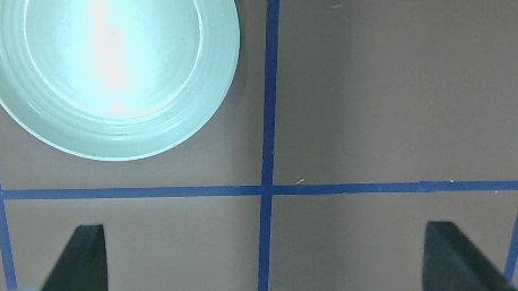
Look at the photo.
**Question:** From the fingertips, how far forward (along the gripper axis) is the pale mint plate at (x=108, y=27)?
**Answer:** 264 mm

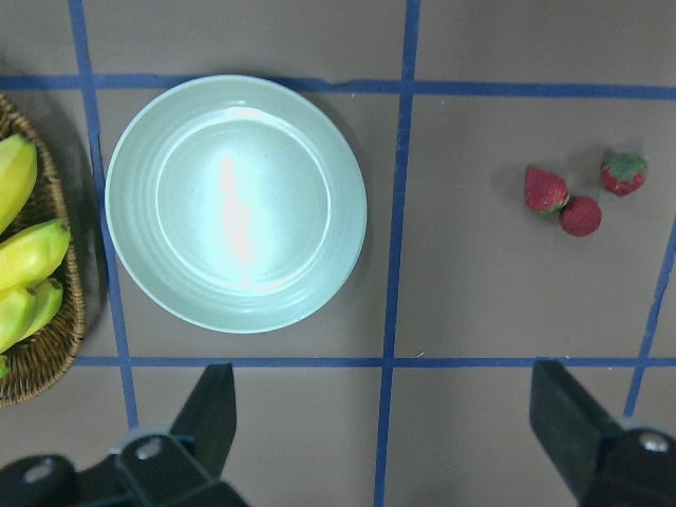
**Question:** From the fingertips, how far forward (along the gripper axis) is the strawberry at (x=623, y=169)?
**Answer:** 236 mm

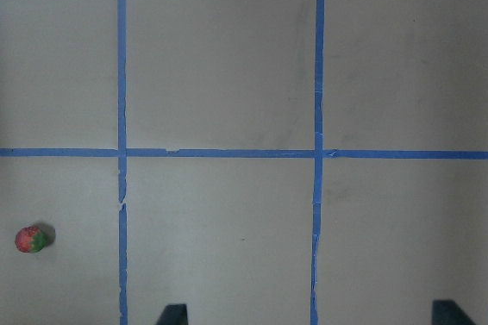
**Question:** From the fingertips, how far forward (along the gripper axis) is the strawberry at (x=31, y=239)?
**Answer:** 312 mm

